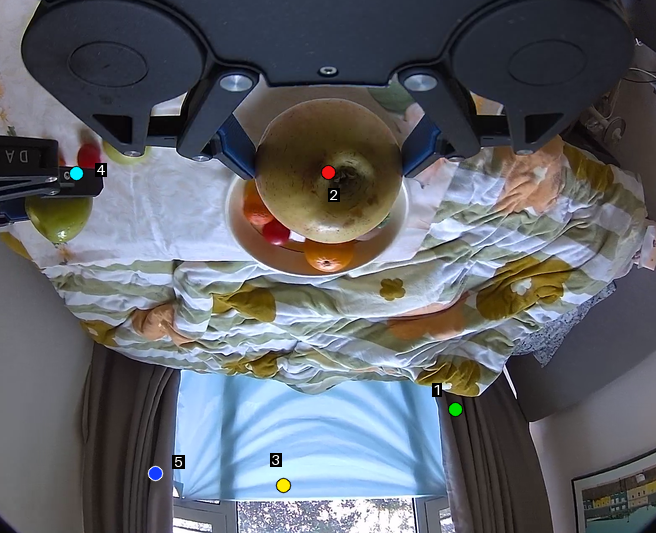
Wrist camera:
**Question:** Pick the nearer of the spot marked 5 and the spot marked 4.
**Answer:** The spot marked 4.

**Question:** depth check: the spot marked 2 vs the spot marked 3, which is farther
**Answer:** The spot marked 3.

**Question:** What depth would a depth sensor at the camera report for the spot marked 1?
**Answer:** 128 centimetres.

